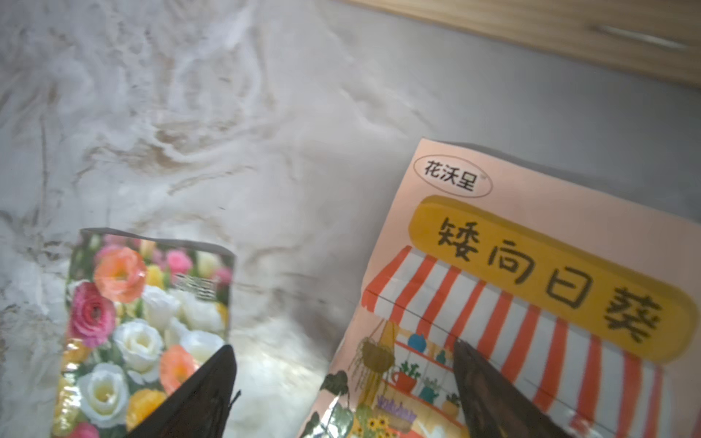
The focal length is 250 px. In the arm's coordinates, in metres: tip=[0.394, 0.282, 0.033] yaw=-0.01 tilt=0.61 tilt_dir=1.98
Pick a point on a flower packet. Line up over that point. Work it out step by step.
Flower packet: at (147, 289)
Where the gripper would land: (348, 355)
Gap right in the picture ≈ -0.118 m
Gap up in the picture ≈ 0.016 m
Picture right, in the arm's axes = (cos(yaw), sin(yaw)) = (cos(-0.01), sin(-0.01)) = (1.000, -0.010)
Picture up, in the arm's axes = (-sin(yaw), cos(yaw)) = (0.010, 1.000)
Move = gap right × picture right + gap up × picture up = -0.118 × (1.000, -0.010) + 0.016 × (0.010, 1.000) = (-0.118, 0.017) m
Goal = tip + move = (0.394, 0.282) + (-0.118, 0.017) = (0.276, 0.299) m
Length of the move = √((-0.118)² + 0.017²) = 0.119 m
Lined up already (within 0.02 m)? 0.119 ≥ 0.02, so no
